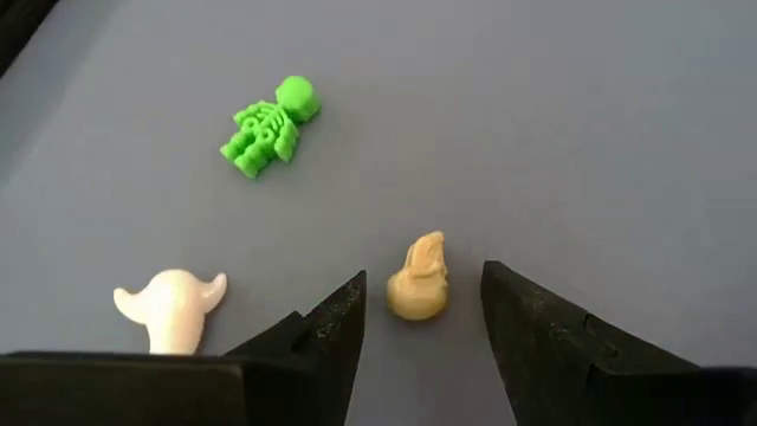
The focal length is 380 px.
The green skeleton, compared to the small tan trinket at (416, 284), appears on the left side in the image.
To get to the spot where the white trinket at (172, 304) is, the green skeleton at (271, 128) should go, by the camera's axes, 0.02 meters to the left, 0.05 meters down and 0.02 meters back.
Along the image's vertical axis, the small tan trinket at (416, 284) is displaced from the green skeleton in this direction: down.
